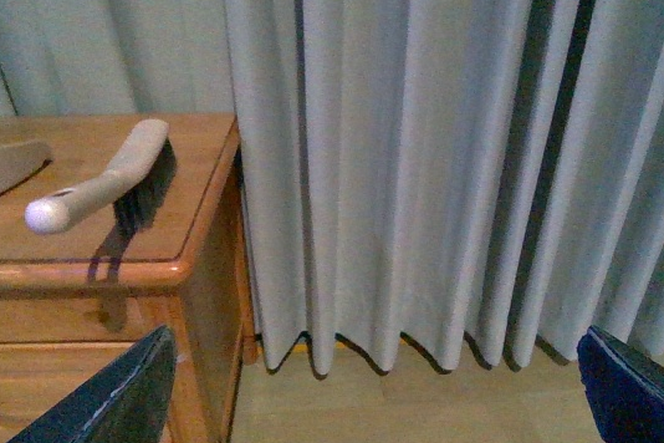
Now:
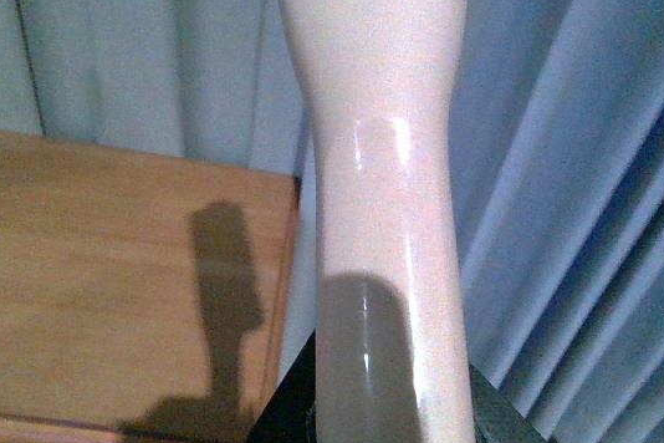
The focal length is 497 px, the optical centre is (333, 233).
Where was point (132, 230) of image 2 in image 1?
[89, 161]
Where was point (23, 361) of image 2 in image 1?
out of view
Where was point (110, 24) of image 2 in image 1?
out of view
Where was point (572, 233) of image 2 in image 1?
[491, 111]
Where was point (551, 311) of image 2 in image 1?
[501, 202]
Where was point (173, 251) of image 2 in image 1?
hidden
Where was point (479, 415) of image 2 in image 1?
on the gripper
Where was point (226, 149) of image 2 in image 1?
[172, 97]
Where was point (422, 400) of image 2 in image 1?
out of view
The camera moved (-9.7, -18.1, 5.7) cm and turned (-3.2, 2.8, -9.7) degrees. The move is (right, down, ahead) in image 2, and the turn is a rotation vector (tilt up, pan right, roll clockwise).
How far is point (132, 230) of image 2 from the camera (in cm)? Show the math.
Match in image 1: (89, 161)
Lens distortion: small
Without the rotation = (89, 161) rotated by (3.2, -2.8, 9.7) degrees = (74, 86)
Shift in y = 86 - 230 = -144 px
Pixels from centre = 86 - 233 = -147 px
Depth = (focal length × move down - pixels from centre × move ahead) / shift = (497 × (-18.1) - (-147) × 5.7) / (-144) = (-8995.7 - (-837.9)) / (-144) = -8157.8 / (-144) = 56.7 cm
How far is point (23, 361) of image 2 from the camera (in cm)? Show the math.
Match in image 1: out of view, so can't triangulate
Estimated depth ≈ 40.0 cm
